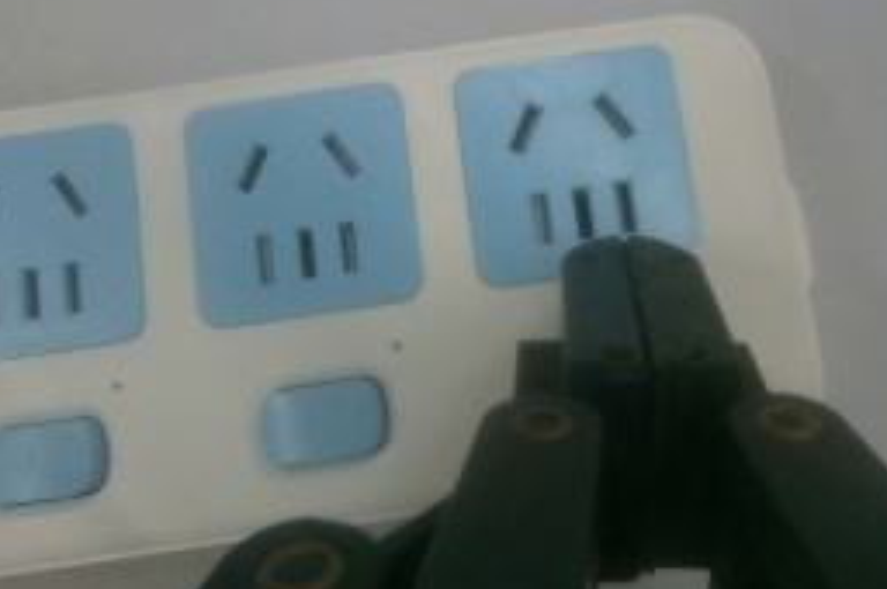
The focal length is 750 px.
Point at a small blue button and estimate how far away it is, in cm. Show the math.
Position in the image: (39, 462)
Edges: (33, 423), (44, 499)
Size in the image = √((44 - 33)² + (499 - 423)²) = 77 px
Real size ≈ 1.1 cm
Depth = focal length · real size / size in the image = 750 · 1.1 / 77 = 10.7 cm
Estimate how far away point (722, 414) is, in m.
0.077
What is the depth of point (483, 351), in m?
0.111
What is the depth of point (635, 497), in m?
0.081
